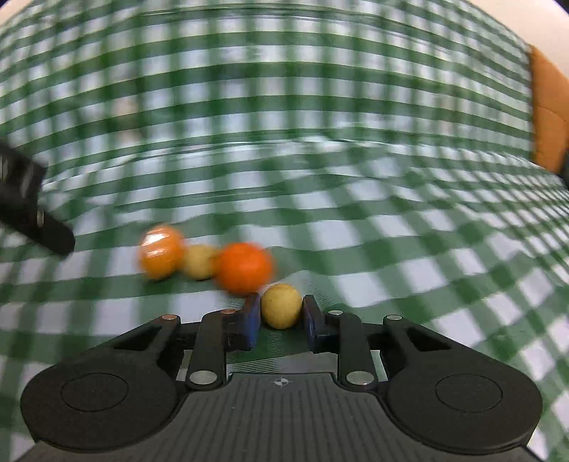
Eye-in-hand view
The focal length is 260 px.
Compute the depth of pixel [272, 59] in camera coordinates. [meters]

0.358 m.

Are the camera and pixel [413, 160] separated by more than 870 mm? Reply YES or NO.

NO.

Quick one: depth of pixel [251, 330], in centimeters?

9.9 cm.

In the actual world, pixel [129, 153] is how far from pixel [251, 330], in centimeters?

38.5 cm.

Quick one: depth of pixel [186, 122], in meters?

0.378 m.

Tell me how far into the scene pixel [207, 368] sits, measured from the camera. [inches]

2.4 in.

